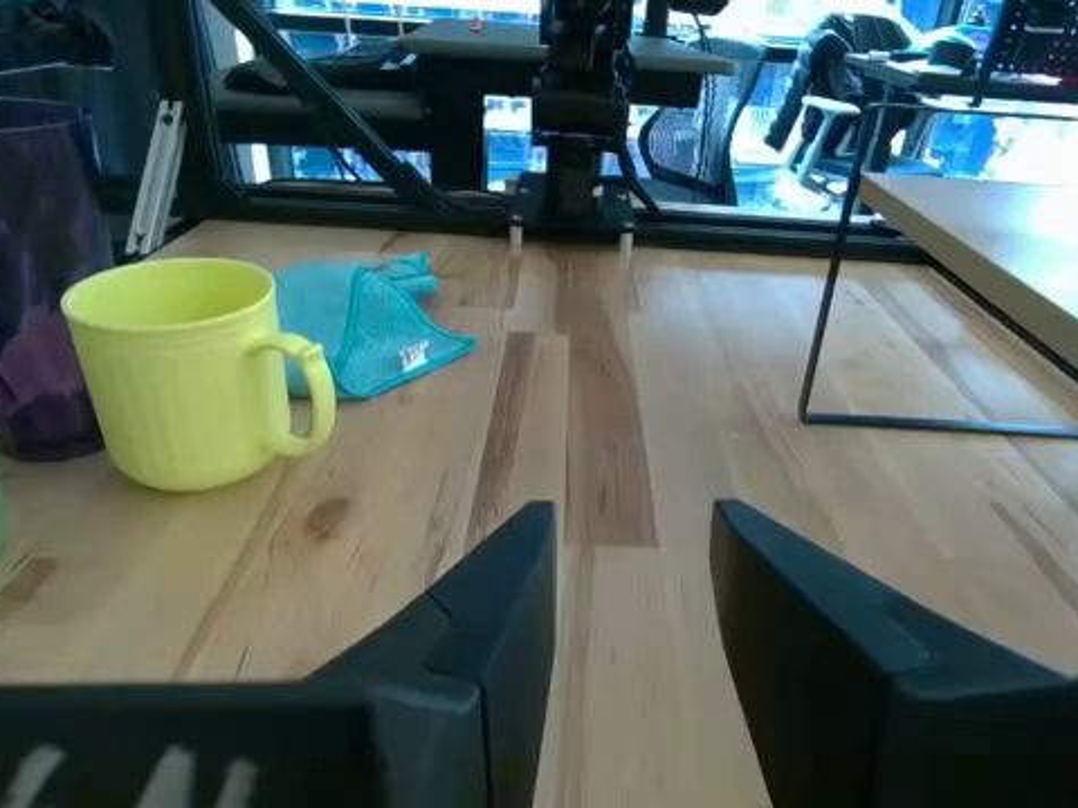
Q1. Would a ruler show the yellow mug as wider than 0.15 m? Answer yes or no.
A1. No.

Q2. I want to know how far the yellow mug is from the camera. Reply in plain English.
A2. The yellow mug lies at roughly 0.305 m from the camera.

